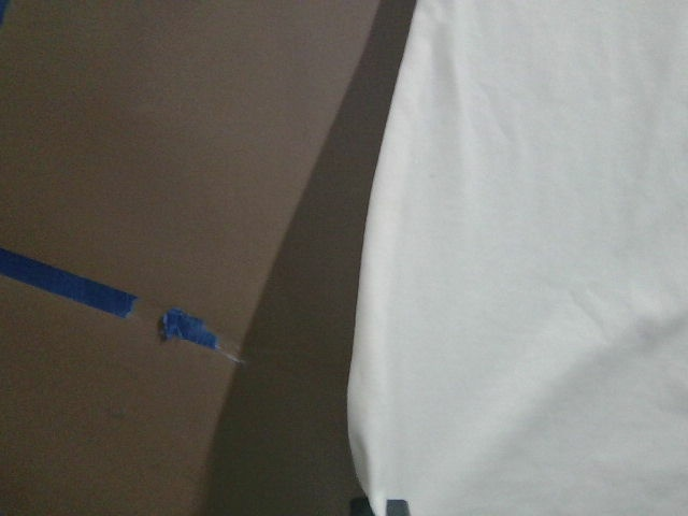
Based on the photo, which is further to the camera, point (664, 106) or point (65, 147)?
point (664, 106)

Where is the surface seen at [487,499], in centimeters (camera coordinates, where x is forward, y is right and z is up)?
(23.6, 6.8, -11.3)

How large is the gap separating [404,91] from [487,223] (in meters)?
0.073

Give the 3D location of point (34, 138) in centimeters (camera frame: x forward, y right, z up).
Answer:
(19.9, -12.3, 4.9)

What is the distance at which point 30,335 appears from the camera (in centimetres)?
20.0

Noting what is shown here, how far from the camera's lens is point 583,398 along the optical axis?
0.244 metres

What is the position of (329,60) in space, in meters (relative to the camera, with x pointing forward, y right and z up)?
(0.208, -0.006, 0.083)

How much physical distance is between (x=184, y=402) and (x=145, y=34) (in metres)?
0.150

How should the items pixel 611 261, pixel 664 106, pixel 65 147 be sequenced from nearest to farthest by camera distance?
pixel 65 147, pixel 664 106, pixel 611 261

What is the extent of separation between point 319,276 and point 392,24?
4.36 inches

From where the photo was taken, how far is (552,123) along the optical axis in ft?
0.708

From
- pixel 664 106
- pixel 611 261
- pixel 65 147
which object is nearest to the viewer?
pixel 65 147

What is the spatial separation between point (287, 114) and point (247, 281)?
7.1 centimetres

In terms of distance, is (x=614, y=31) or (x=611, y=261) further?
(x=611, y=261)

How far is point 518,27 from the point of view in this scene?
0.213m

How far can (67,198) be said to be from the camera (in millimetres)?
200

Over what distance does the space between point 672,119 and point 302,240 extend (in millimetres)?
172

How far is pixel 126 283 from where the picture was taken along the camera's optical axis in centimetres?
20.3

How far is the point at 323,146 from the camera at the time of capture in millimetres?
209

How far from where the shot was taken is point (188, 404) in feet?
0.677

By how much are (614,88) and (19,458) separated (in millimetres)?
294

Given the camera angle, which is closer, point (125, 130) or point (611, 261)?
point (125, 130)

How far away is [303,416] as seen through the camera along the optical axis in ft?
0.692
